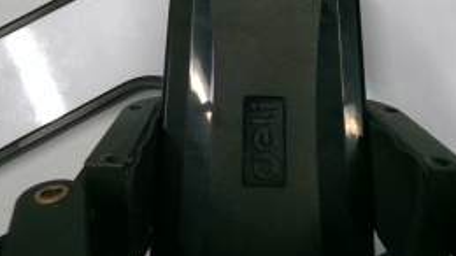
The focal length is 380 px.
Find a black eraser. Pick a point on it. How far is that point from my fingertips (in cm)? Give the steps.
Where the fingertips would meet: at (248, 118), depth ≈ 11.2 cm
Black eraser: at (260, 114), depth ≈ 7.7 cm
Ahead = object depth − fingertip depth = 7.7 − 11.2 = -3.5 cm
Right of the fingertips ≈ 0.0 cm
Down from the fingertips ≈ -0.3 cm
Total distance = √(ahead² + right² + down²) = √((-3.5)² + 0.0² + (-0.3)²) = 3.5 cm
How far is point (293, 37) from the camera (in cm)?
8.0
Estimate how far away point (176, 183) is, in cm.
7.5
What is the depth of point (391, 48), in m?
0.125
